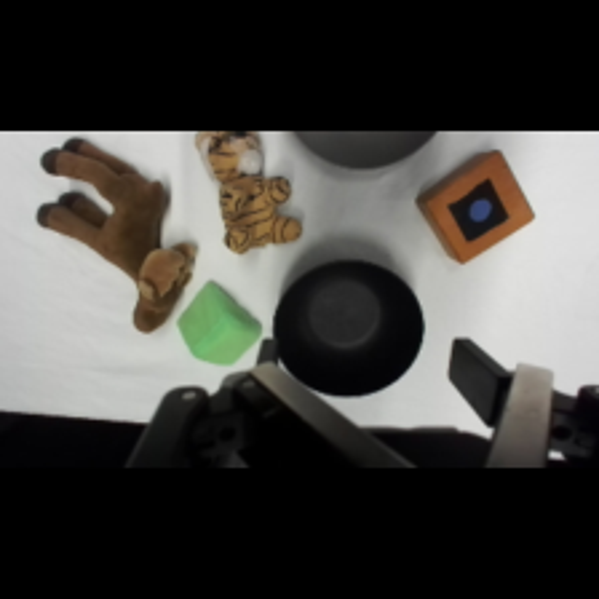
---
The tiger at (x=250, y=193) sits 13.6 inches from the camera.
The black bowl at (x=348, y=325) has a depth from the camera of 17.5 inches.
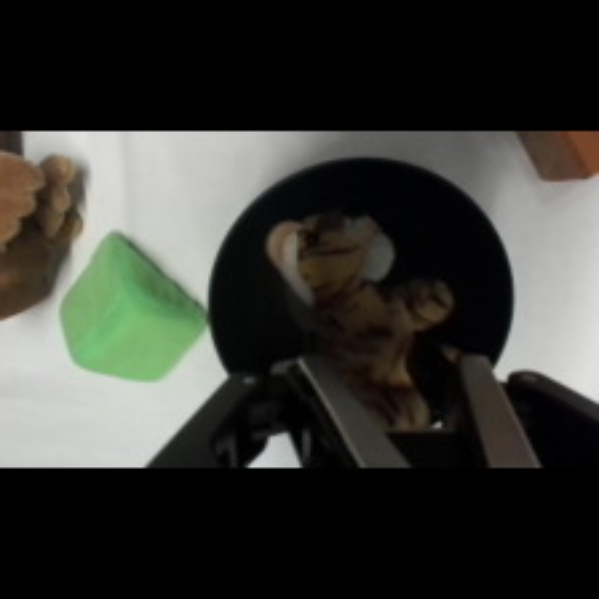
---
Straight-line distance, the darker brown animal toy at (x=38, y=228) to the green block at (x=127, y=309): 3.4 inches.
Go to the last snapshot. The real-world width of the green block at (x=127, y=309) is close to 3.8 inches.
